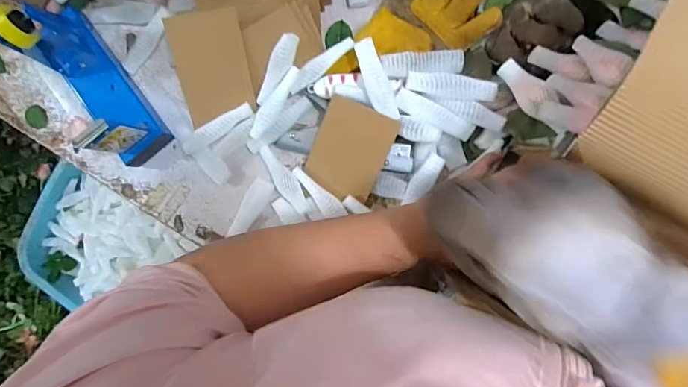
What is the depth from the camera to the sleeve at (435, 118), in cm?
45.8
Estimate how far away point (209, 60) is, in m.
0.521
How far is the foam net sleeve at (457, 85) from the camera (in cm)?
45.2
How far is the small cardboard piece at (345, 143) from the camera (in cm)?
48.2
